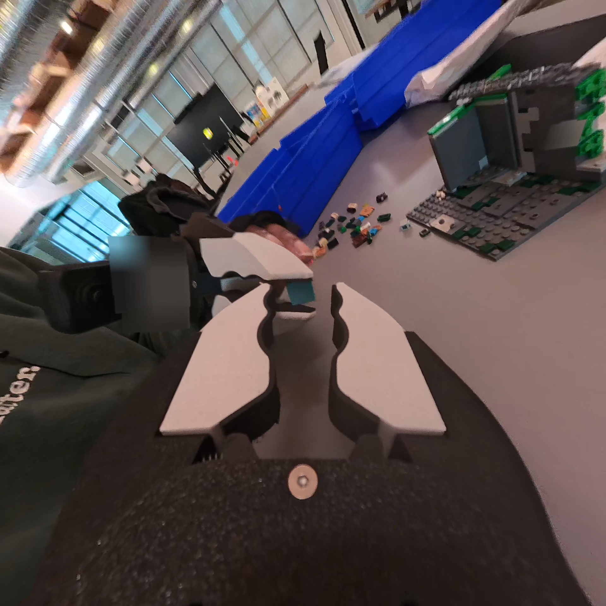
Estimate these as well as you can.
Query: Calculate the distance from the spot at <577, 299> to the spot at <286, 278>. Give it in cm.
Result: 17.3 centimetres.
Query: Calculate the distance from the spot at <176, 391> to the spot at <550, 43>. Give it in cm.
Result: 57.9 centimetres.
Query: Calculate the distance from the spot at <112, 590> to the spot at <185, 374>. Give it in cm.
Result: 4.5 centimetres.
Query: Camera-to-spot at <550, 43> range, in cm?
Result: 33.5 centimetres.
